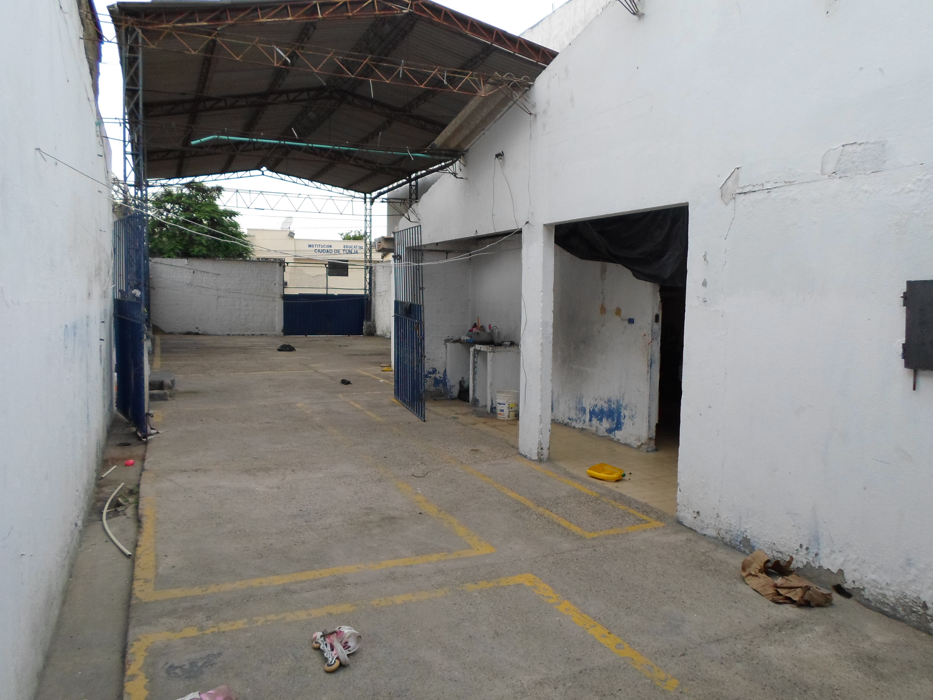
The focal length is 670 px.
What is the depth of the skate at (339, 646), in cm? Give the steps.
Edges: (312, 645), (358, 645)
Actual span: about 20.1 cm
Apparent span = 358 - 312 = 46 px
Distance from the camera = focal length * actual span / apparent span = 670 * 20.1 / 46 = 292.8 cm
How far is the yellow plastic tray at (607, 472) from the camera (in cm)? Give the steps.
Edges: (590, 467), (622, 477)
Actual span: about 30.6 cm
Apparent span = sqrt((622 - 590)^2 + (477 - 467)^2) = 34 px
Distance from the camera = focal length * actual span / apparent span = 670 * 30.6 / 34 = 603.0 cm
